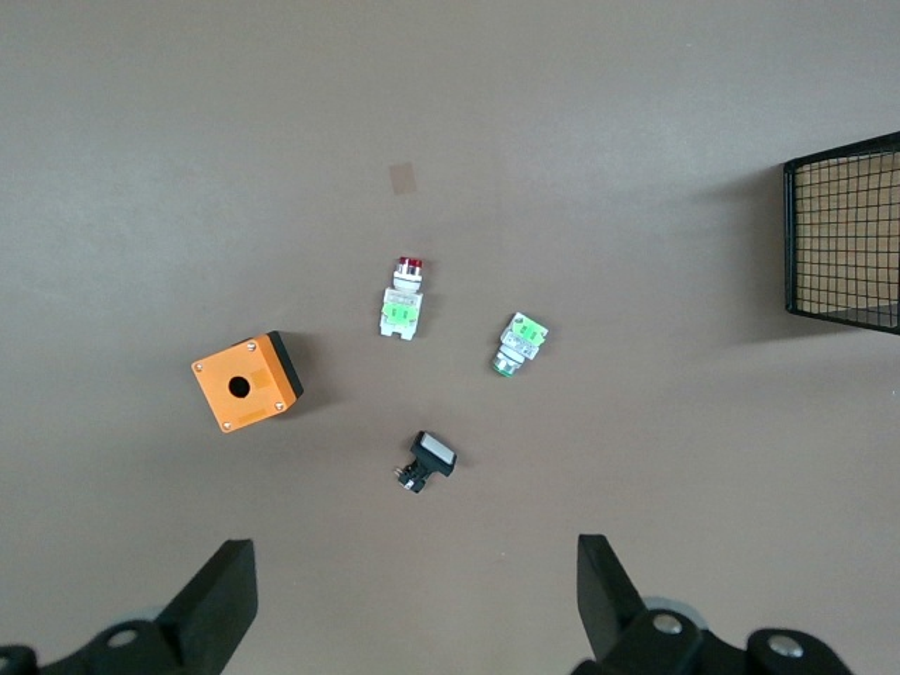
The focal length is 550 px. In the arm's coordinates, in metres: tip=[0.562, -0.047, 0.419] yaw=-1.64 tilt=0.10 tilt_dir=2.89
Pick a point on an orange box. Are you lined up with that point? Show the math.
Orange box: pixel (248, 380)
Going straight down, the gripper lands at: (452, 327)
Error right in the picture ≈ -0.199 m
Error up in the picture ≈ -0.040 m
Picture right, in the arm's axes = (cos(yaw), sin(yaw)) = (cos(-1.64), sin(-1.64)) = (-0.069, -0.998)
Picture up, in the arm's axes = (-sin(yaw), cos(yaw)) = (0.998, -0.069)
Move = error right × picture right + error up × picture up = -0.199 × (-0.069, -0.998) + (-0.040) × (0.998, -0.069) = (-0.026, 0.201) m
New position = tip + move = (0.562, -0.047) + (-0.026, 0.201) = (0.536, 0.154) m
Length of the move = √((-0.026)² + 0.201²) = 0.203 m
Lined up (within 0.02 m)? 0.203 ≥ 0.02, so no
